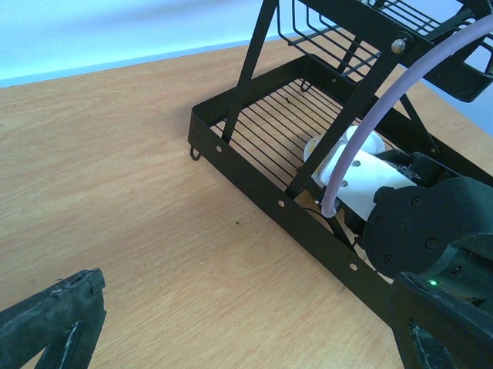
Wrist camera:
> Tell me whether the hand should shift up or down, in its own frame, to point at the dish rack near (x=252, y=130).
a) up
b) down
b) down
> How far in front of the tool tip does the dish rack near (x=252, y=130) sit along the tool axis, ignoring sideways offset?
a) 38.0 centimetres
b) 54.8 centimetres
a) 38.0 centimetres
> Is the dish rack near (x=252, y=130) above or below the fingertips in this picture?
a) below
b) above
b) above
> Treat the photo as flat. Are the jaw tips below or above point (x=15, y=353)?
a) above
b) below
a) above
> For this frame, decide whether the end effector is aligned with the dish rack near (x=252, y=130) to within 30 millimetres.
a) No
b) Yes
a) No
